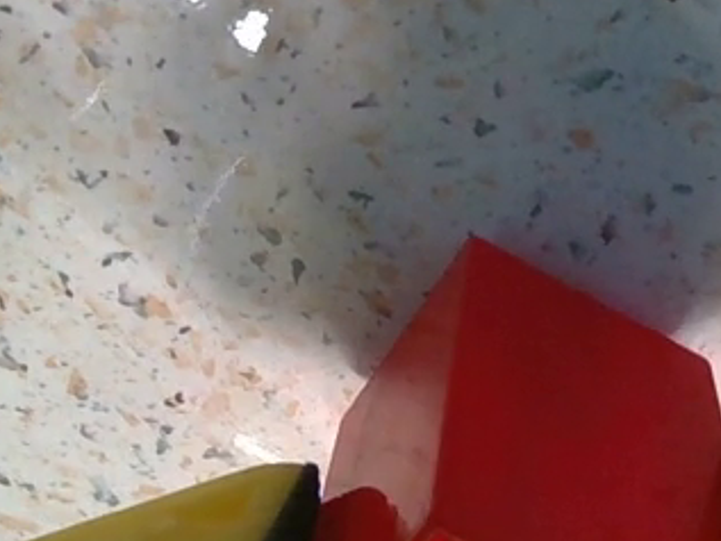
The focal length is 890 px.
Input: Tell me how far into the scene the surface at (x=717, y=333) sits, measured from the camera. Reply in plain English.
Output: From where the picture was taken, the surface at (x=717, y=333) is about 0.100 metres away.
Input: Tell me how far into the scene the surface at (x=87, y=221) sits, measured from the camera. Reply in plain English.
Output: From where the picture was taken, the surface at (x=87, y=221) is about 0.106 metres away.
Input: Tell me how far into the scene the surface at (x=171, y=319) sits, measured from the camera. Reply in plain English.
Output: From where the picture was taken, the surface at (x=171, y=319) is about 0.113 metres away.
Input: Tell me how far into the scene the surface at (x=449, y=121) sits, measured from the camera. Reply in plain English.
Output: From where the picture was taken, the surface at (x=449, y=121) is about 0.091 metres away.
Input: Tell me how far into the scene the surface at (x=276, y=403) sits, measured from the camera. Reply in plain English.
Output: From where the picture was taken, the surface at (x=276, y=403) is about 0.118 metres away.
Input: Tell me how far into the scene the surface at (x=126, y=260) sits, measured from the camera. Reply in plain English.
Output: From where the picture was taken, the surface at (x=126, y=260) is about 0.108 metres away.
